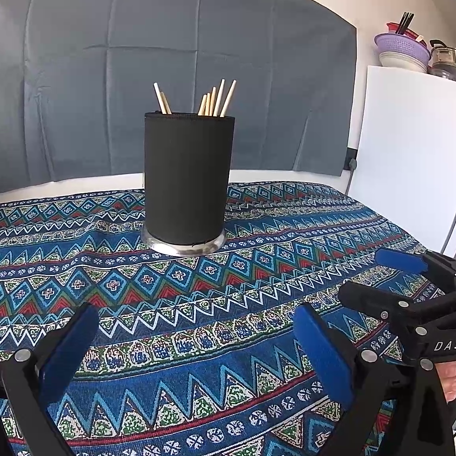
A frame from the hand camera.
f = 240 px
is the patterned cloth at x=194, y=389 farther from the camera than the black cylindrical holder at x=187, y=148 or closer? one word please

closer

compared to the black cylindrical holder at x=187, y=148, is the grey cloth at x=63, y=63 closer to or farther from the camera?

farther

Which way, left or right, should the black cylindrical holder at x=187, y=148 be dragged across the image to reach the grey cloth at x=63, y=63?

left

With the grey cloth at x=63, y=63 as the reference, is the patterned cloth at x=194, y=389 to its left or right in the image?

right

